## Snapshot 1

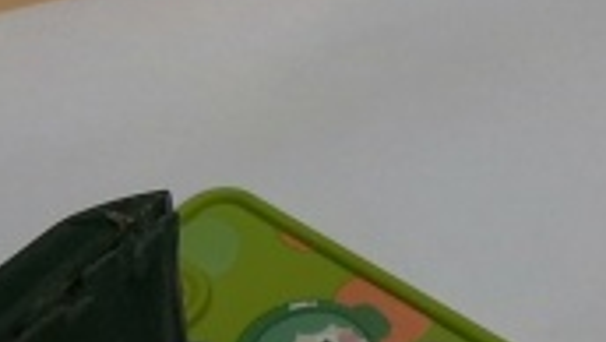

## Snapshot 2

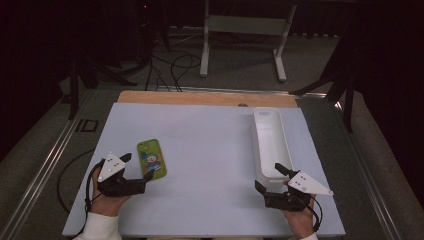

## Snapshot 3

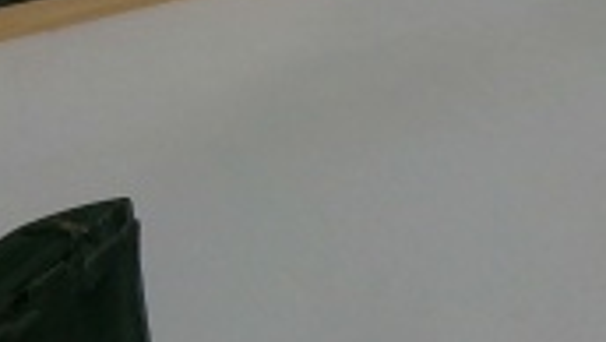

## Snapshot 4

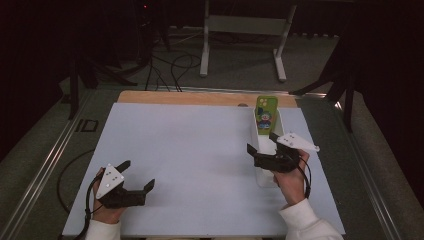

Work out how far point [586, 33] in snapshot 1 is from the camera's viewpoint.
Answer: 341 millimetres
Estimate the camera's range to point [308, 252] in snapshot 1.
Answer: 245 millimetres
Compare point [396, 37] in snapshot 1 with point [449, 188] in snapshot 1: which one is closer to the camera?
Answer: point [449, 188] in snapshot 1
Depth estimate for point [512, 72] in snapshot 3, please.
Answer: 340 millimetres
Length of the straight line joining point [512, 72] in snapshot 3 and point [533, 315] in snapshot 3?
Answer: 150 millimetres
